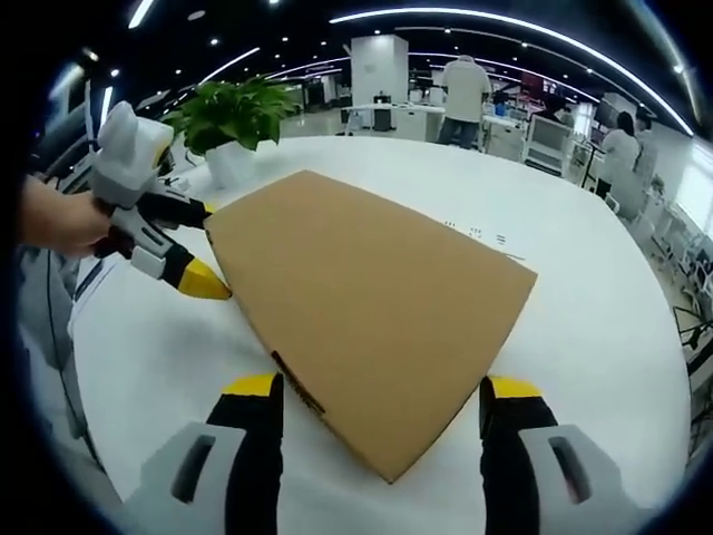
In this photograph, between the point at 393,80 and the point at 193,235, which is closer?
the point at 193,235

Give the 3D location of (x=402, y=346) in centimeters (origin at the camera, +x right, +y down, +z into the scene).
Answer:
(1.3, 3.4, 10.4)

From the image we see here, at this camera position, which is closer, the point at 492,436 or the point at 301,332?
the point at 492,436

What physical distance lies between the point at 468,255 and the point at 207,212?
0.899 ft

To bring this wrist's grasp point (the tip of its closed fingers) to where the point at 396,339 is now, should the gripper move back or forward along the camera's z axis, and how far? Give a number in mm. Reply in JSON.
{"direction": "back", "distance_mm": 21}

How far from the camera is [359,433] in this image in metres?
0.076

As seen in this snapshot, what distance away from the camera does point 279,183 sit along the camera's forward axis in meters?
0.255

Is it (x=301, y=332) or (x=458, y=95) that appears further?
(x=458, y=95)

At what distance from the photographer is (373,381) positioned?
92mm

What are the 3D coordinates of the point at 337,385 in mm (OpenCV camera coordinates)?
(-16, 48, 91)

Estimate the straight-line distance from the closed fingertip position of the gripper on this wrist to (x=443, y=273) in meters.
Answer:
0.062

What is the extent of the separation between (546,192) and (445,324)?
24.66 inches

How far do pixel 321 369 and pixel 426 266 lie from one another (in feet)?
0.274

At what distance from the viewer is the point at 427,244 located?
0.508 feet

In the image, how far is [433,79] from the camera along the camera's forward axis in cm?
428.2

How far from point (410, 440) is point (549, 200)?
0.625m

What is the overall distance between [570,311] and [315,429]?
1.021ft

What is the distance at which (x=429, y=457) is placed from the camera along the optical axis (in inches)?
5.16

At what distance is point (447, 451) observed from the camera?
13.3cm

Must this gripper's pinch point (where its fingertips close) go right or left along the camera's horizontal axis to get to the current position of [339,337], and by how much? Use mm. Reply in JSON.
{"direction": "left", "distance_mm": 28}

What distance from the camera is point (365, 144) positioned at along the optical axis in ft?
2.440

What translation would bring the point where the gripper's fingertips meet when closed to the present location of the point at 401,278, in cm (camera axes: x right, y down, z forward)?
(0.4, -5.2, 0.7)

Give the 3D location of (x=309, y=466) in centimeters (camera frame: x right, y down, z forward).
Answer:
(-4.9, 14.6, 12.6)

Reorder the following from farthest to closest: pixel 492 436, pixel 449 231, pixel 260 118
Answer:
1. pixel 260 118
2. pixel 449 231
3. pixel 492 436

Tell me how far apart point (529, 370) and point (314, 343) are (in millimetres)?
198

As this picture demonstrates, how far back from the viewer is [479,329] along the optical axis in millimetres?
107

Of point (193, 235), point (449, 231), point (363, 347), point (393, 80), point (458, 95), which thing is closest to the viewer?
point (363, 347)
